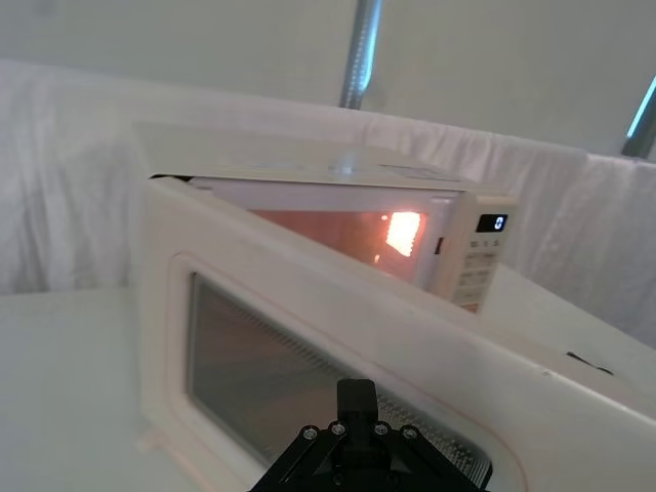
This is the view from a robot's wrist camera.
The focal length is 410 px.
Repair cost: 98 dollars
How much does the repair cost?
The repair costs 98 dollars.
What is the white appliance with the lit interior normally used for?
Heating food
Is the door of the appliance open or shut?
The door is open.
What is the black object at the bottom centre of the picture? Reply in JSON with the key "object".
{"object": "gripper"}
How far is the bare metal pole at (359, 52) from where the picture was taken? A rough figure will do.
~96 centimeters
